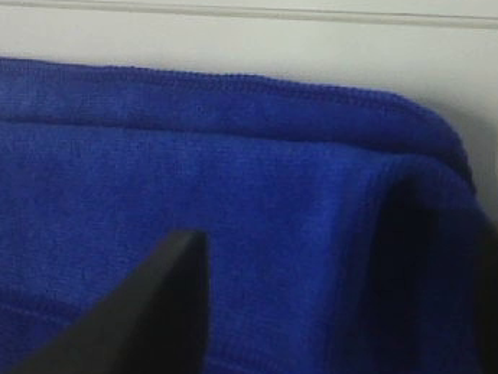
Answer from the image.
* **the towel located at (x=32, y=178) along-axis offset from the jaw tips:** 84 millimetres
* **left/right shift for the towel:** left by 84 millimetres
